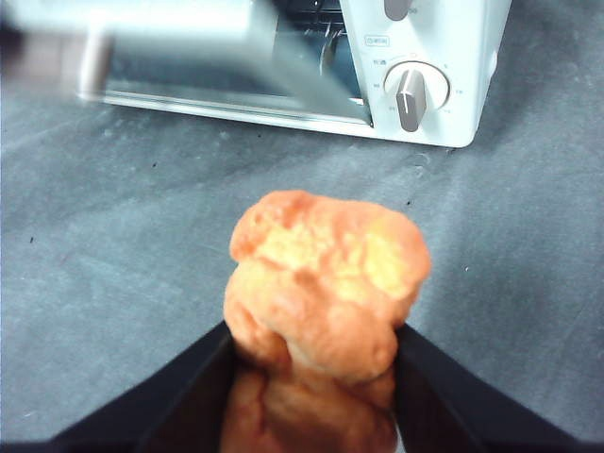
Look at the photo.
Input: How far are the point at <326, 284> and the spot at pixel <465, 233> from each other (m)?
Output: Around 0.205 metres
Input: The spot at pixel <570, 300>: how much farther than the spot at pixel <326, 260> (m)?
Output: Around 0.144 metres
Input: Estimate depth: the point at <326, 284>. Give it in m.
Output: Around 0.097 metres
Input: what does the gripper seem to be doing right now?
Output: it seems to be holding a food-like item near a small oven, maybe to put it in or after taking it out.
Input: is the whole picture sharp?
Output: no, the pale shape at the upper left is quite blurry
Input: Is the spot at pixel <445, 136> farther from the camera than the spot at pixel <357, 42>, or is it the other way around?
Output: The spot at pixel <445, 136>
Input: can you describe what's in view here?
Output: a lumpy orange and cream coloured item is held up close to the camera by dark gripper fingers. behind it is a dark grey surface, with a white appliance with knobs at the top that looks like a toaster oven. a blurry pale shape cuts across the upper left.
